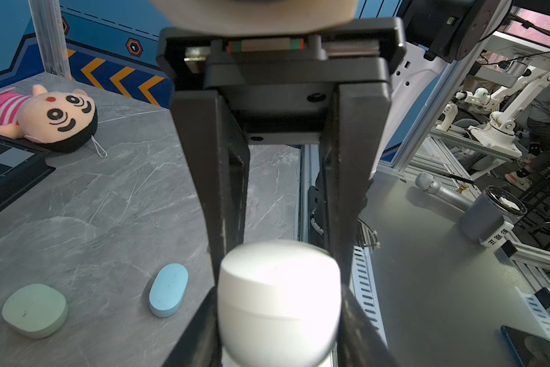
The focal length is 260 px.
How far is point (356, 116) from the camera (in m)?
0.095
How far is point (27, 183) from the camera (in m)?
0.415
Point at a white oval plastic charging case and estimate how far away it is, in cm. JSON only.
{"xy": [279, 306], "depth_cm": 7.0}
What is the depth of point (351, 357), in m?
0.069
